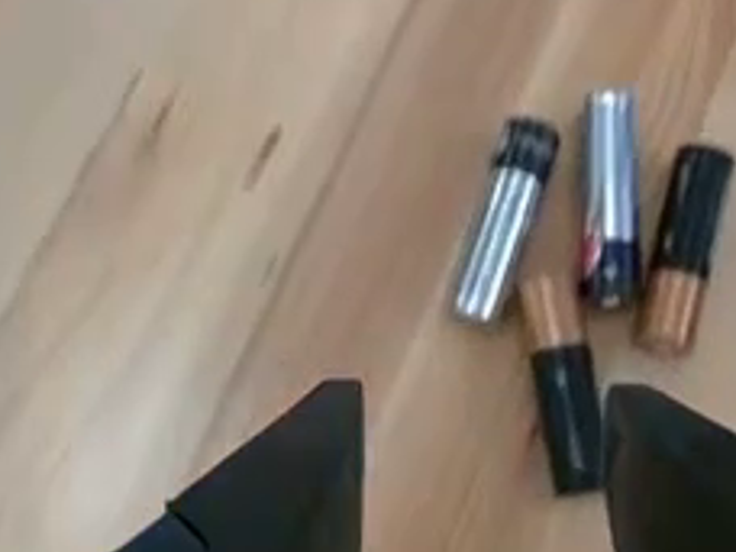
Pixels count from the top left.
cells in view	yes
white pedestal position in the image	no white pedestal visible
